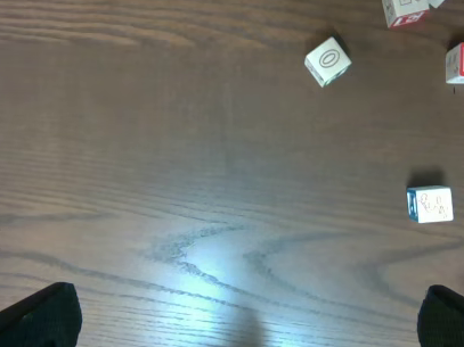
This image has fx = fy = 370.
Only counting the approach direction, the block at (327, 63) is forward of the fingertip plane by 275 millimeters.
Aiming the tool tip at the block at (327, 63) without moving forward requires 75 millimeters to the right and 14 millimeters up.
